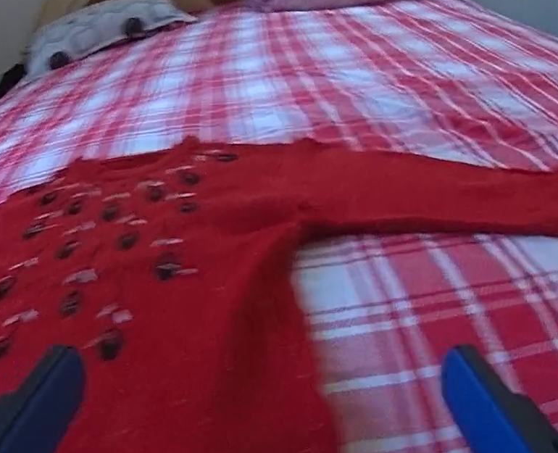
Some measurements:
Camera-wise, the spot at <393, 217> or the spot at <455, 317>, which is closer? the spot at <455, 317>
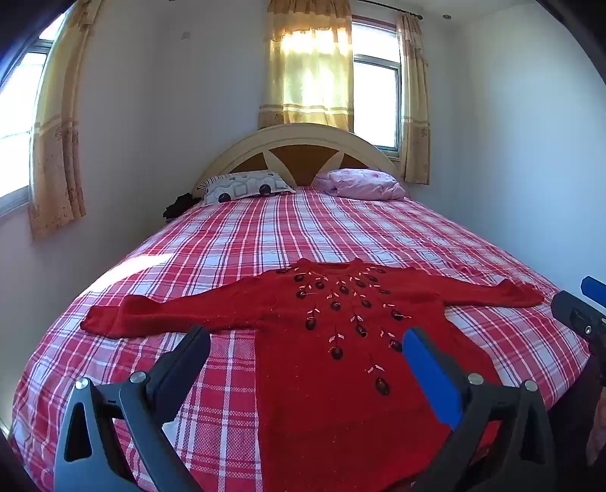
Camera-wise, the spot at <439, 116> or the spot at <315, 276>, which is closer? the spot at <315, 276>
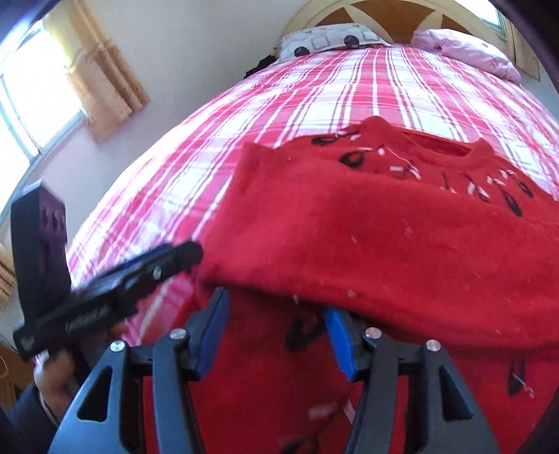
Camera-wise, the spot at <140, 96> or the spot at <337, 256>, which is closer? the spot at <337, 256>
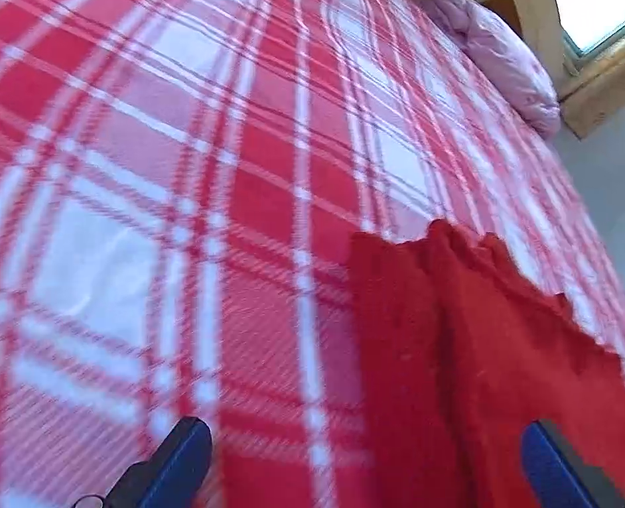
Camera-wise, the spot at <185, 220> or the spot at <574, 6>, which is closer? the spot at <185, 220>
